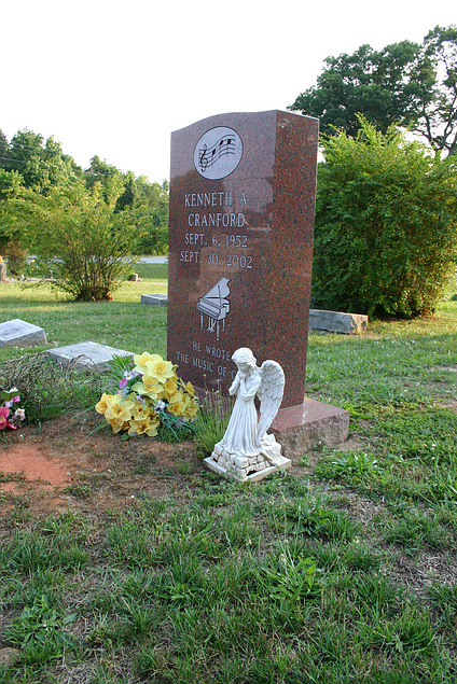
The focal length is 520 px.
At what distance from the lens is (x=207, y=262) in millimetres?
4167

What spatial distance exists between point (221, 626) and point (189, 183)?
11.2 ft

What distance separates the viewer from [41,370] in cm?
414

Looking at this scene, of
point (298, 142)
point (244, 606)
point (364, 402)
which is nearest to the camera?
point (244, 606)

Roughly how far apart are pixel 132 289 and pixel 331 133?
15554 millimetres

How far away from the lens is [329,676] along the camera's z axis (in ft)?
5.51

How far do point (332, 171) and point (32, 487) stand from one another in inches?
318

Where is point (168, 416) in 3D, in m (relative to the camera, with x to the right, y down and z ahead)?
(-0.43, 0.53, 3.76)

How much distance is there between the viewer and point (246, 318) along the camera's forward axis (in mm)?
3849

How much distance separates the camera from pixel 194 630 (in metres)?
1.84

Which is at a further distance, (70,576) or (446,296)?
(446,296)

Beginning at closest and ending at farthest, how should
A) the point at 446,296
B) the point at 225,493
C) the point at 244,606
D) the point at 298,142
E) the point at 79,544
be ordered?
the point at 244,606 → the point at 79,544 → the point at 225,493 → the point at 298,142 → the point at 446,296

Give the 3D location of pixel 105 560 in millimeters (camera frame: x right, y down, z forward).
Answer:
(-541, 958, 2295)

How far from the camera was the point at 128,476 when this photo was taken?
122 inches

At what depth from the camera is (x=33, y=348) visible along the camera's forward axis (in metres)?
6.71

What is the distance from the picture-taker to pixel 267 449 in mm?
3153

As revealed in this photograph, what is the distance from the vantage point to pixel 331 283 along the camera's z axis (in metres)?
9.62

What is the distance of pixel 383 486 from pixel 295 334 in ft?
4.46

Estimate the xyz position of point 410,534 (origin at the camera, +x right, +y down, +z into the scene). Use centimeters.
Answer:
(85, 91, 246)

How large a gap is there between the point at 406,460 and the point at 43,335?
5258mm

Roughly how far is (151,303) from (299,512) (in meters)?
9.57

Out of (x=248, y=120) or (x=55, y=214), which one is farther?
(x=55, y=214)

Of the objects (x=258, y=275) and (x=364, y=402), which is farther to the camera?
(x=364, y=402)
